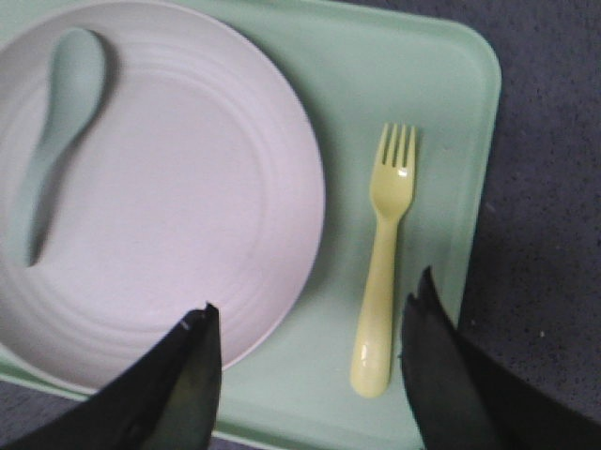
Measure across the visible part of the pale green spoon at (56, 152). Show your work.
Actual size ≈ 14.9 cm
Edge pixels: (26, 266), (89, 31)
Apparent size = √((89 − 26)² + (266 − 31)²) = 243 px
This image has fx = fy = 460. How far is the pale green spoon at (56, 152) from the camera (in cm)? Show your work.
Depth = focal length × actual size ÷ apparent size = 460 × 14.9 ÷ 243 = 28.2 cm
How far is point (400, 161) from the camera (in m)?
0.281
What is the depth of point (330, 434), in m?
0.271
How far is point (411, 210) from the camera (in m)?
0.282
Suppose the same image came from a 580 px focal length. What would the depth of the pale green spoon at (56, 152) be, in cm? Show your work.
Depth = focal length × actual size ÷ apparent size = 580 × 14.9 ÷ 243 = 35.6 cm
